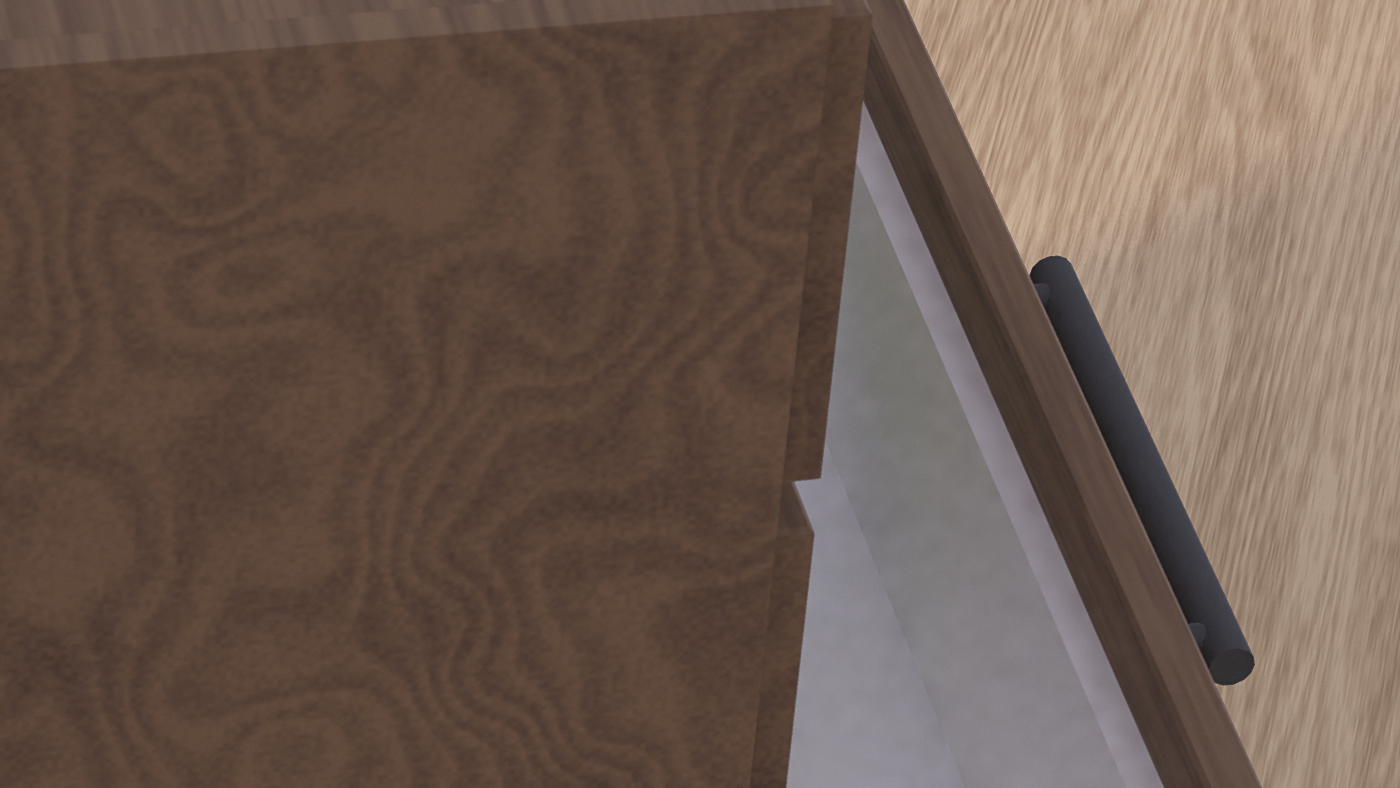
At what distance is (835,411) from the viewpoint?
1.587 m

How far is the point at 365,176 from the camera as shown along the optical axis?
3.689 ft

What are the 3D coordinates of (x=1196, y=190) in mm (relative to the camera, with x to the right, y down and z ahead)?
(162, -66, 2118)

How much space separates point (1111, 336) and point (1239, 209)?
85 mm

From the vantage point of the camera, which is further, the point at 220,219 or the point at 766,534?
the point at 766,534

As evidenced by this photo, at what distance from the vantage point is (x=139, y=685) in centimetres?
118.5

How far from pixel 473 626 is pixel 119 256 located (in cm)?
11.5

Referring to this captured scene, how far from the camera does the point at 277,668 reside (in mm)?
1190

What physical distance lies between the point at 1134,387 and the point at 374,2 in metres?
0.938

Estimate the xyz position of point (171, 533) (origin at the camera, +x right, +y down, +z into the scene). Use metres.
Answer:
(-0.095, 0.025, 1.164)

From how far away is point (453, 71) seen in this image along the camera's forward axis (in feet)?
3.657

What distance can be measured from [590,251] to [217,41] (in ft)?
0.275

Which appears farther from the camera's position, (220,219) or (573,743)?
(573,743)

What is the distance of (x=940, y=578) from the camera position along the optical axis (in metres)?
1.506

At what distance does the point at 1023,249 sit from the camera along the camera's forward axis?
6.841 feet

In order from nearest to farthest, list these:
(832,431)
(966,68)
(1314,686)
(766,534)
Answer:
(766,534) → (832,431) → (1314,686) → (966,68)

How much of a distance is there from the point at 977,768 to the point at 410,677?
31.5 centimetres

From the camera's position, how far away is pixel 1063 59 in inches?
85.45

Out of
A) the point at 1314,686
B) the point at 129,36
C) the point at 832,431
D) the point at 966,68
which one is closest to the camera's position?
the point at 129,36

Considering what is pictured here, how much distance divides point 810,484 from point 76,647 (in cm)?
43.4

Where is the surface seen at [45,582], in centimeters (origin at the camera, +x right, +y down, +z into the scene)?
(-11.7, 3.4, 116.4)

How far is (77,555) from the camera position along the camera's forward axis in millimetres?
1162

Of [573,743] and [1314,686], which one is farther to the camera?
[1314,686]
